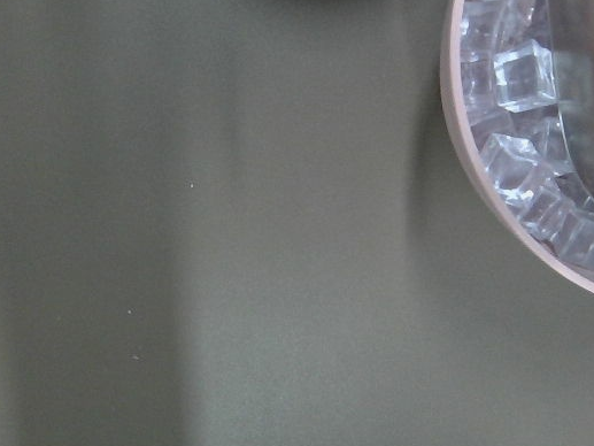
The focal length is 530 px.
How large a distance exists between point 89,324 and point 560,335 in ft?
0.863

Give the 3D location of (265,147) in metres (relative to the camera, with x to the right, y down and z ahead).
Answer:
(-0.016, -0.040, 0.283)

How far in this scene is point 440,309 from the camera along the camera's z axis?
297 mm

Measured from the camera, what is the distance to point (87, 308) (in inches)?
11.32

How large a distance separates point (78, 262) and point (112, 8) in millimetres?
132

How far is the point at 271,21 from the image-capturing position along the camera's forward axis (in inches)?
10.86

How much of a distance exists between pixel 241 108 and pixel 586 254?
179mm

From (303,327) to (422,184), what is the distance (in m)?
0.102

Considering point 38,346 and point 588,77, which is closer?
point 588,77

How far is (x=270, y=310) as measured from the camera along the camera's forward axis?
0.292m

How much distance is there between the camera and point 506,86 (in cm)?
22.6

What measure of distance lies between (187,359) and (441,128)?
0.187 m

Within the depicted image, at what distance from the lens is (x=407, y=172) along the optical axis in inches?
11.32

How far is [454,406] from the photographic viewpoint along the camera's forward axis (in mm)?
304

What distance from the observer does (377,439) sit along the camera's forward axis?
30.3 centimetres

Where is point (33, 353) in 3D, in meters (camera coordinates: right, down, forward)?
(-0.139, 0.069, 0.289)

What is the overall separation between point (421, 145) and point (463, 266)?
0.072m

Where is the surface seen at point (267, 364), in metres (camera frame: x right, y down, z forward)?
(-0.016, 0.078, 0.295)

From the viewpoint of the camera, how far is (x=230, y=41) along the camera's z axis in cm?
27.6

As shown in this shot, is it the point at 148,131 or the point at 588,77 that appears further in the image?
the point at 148,131
